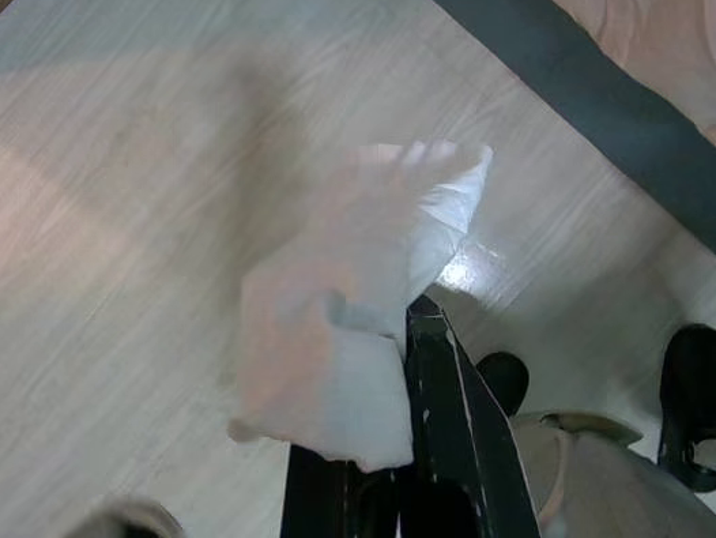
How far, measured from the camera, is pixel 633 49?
0.40 m

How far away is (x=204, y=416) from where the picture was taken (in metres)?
0.68

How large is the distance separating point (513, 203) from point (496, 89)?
0.443 ft

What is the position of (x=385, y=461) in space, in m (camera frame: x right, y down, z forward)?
(0.003, 0.023, 0.066)

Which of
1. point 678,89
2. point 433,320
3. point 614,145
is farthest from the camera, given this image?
point 614,145

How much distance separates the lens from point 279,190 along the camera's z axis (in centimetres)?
66.0

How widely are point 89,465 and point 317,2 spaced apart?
0.63m

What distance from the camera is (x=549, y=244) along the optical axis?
0.65 meters

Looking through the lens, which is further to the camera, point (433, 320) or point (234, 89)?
point (234, 89)

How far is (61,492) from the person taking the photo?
27.32 inches

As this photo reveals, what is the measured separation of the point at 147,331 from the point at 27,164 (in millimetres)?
252

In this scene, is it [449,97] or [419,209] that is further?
[449,97]

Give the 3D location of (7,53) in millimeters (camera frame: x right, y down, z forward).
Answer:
(-427, -262, 652)

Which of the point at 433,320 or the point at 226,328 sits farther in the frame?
the point at 226,328

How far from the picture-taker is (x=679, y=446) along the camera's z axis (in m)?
0.61

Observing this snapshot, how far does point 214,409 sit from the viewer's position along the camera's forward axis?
68.1cm

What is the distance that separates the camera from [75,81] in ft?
2.14

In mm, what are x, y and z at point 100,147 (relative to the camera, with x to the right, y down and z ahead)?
(-314, -148, 659)

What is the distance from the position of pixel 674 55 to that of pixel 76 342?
68.6 centimetres

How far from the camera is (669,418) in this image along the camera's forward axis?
2.078ft

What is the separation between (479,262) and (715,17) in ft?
1.19

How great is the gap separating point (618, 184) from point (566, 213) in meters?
0.07

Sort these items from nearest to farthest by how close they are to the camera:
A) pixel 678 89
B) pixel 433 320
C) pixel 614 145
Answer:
pixel 433 320, pixel 678 89, pixel 614 145
